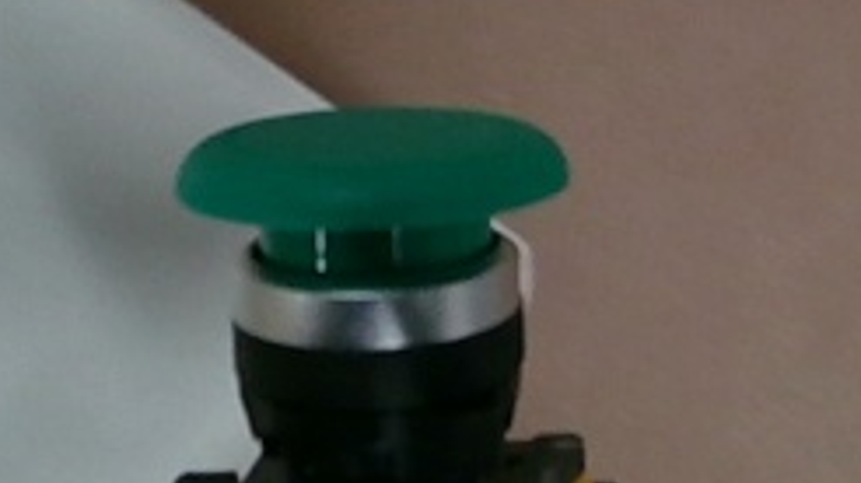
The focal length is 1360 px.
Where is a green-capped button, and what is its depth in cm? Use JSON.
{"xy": [358, 194], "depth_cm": 14.0}
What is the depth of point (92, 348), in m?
0.29
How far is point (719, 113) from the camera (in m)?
0.36
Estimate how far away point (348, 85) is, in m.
0.36
